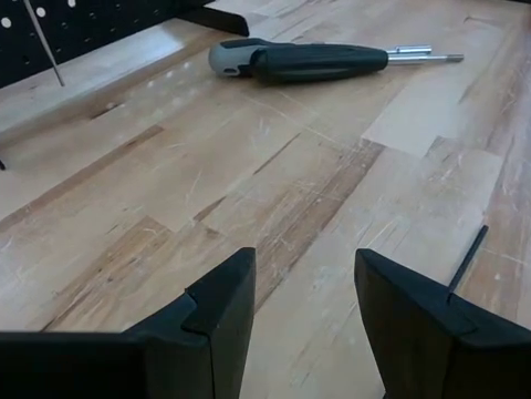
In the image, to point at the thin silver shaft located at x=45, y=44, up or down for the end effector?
Up.

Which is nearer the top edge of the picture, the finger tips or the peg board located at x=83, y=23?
The peg board located at x=83, y=23.

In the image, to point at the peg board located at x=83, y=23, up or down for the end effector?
Up.

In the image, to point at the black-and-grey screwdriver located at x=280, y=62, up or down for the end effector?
Up.

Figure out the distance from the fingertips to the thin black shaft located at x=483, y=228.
5.2 inches.

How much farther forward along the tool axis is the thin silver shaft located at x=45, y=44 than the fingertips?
7.8 inches.

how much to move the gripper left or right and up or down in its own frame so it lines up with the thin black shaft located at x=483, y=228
4.1 inches to the right; 0.9 inches down.

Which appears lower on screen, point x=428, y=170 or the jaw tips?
The jaw tips.

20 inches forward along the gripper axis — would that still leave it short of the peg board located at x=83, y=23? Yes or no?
No.

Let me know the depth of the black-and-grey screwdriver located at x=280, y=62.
11.1 inches.

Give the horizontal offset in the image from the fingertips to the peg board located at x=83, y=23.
6.5 inches to the left.

